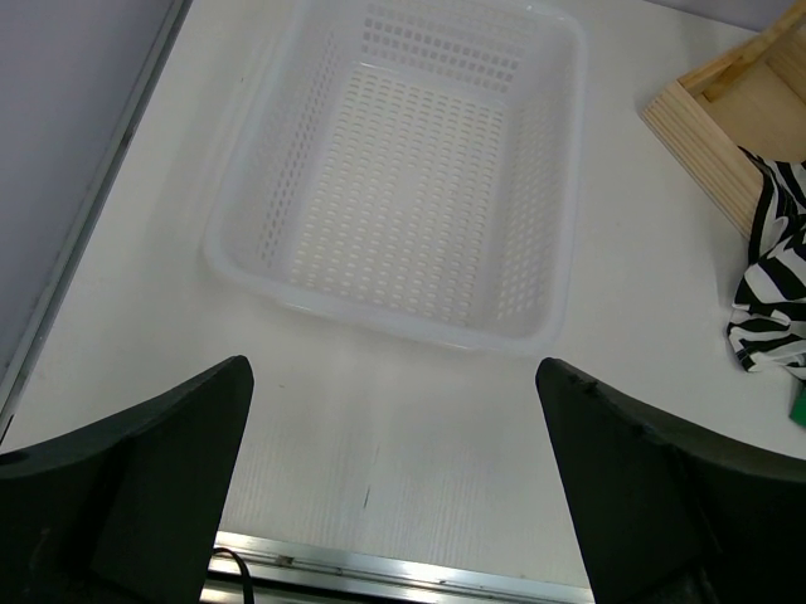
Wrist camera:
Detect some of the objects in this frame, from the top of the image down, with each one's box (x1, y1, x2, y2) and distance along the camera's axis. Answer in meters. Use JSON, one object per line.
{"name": "white plastic basket", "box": [205, 0, 586, 355], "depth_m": 0.497}
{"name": "wooden box", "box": [642, 0, 806, 238], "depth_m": 0.610}
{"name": "black and white striped cloth", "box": [728, 154, 806, 380], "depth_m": 0.483}

